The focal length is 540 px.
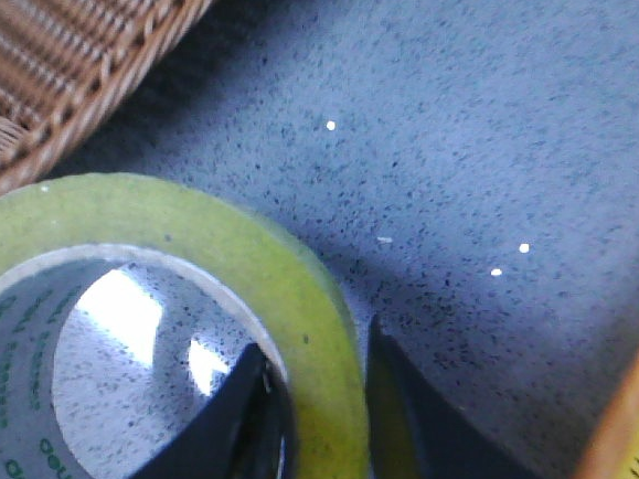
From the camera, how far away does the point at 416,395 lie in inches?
3.75

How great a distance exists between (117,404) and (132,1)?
0.608ft

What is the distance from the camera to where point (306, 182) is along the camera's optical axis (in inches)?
10.11

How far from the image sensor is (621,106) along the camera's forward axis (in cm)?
26.7

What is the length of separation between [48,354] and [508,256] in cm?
19.4

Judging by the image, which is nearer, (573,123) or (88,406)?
(88,406)

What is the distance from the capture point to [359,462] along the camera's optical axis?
0.100 meters

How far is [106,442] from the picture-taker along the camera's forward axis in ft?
0.774

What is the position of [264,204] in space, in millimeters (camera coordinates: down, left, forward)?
(-16, 26, 254)

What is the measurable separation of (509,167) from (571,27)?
0.080 meters

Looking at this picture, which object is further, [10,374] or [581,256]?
[581,256]

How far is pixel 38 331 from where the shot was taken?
0.457ft

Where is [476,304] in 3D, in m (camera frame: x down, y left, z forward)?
(0.029, -0.071, 0.250)

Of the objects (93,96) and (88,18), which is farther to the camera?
(88,18)

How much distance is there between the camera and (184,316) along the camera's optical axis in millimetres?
245

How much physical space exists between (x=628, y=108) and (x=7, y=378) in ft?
0.917

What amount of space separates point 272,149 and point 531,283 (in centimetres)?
13.5

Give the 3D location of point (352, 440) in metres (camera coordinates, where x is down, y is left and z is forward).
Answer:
(0.037, -0.006, 0.100)

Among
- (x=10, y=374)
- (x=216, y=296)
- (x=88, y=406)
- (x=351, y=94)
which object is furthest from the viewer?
(x=351, y=94)

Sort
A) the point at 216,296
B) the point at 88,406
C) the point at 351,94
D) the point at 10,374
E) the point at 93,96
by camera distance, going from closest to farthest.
the point at 216,296 < the point at 10,374 < the point at 93,96 < the point at 88,406 < the point at 351,94

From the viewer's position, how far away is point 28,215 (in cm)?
10.7

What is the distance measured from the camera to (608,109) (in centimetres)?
26.7

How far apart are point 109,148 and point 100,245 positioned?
16.6 cm
